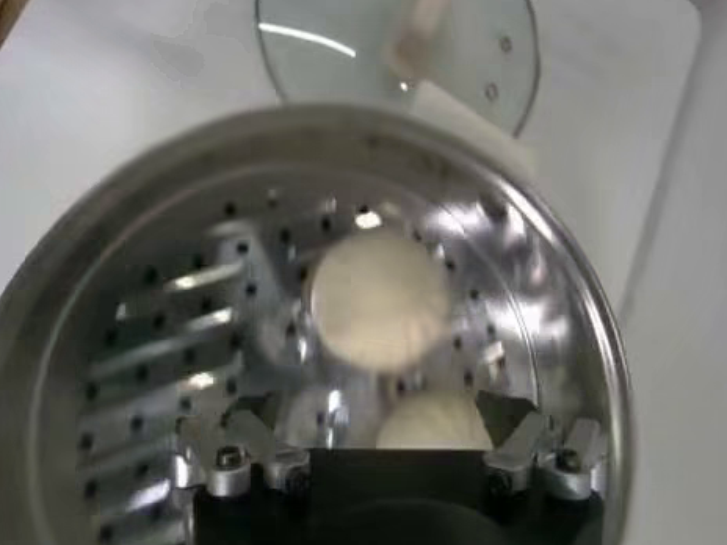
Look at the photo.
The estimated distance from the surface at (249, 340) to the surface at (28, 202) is two hundred thirty-seven millimetres.
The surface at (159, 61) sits four hundred nineteen millimetres from the camera.
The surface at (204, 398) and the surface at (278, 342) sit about forty-eight millimetres from each other.
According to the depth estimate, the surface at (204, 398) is two hundred sixty-four millimetres from the camera.
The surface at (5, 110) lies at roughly three hundred eighty-three millimetres from the camera.
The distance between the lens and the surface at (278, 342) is two hundred eighty millimetres.
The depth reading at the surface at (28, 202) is three hundred eighty-two millimetres.
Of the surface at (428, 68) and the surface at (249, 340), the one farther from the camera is the surface at (428, 68).
